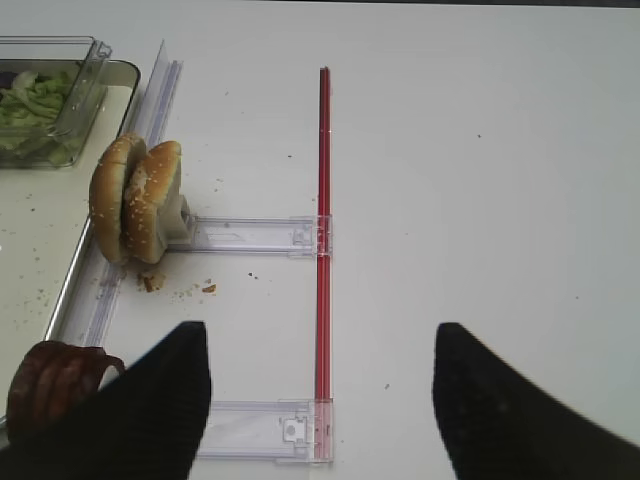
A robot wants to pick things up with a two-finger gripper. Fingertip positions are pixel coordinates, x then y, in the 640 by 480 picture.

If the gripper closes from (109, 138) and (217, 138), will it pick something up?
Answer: No

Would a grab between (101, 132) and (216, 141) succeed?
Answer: No

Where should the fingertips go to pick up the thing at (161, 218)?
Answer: [[84, 186], [197, 189]]

